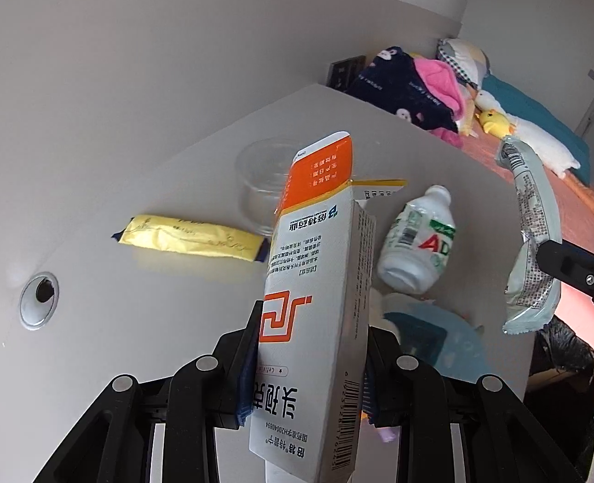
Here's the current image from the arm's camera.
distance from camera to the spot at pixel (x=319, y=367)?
The spot at pixel (x=319, y=367) has a depth from the camera of 0.065 m.

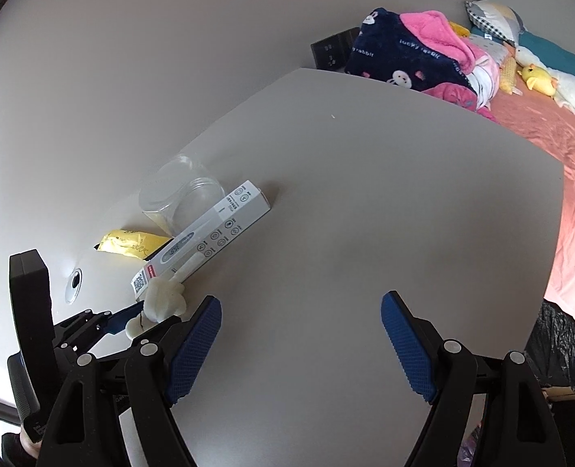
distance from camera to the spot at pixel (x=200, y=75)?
The spot at pixel (x=200, y=75) has a depth from the camera of 0.320 m.

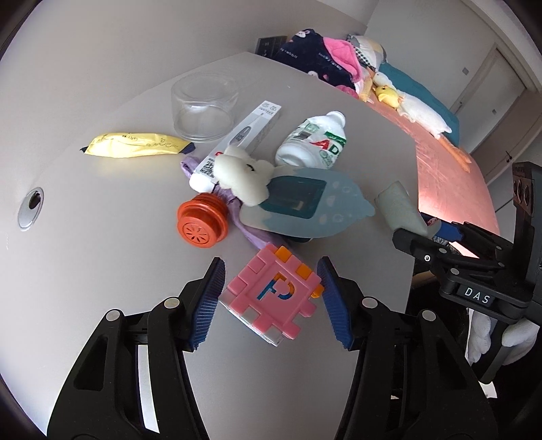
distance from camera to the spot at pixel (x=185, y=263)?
The spot at pixel (x=185, y=263) has a depth from the camera of 0.168 m.

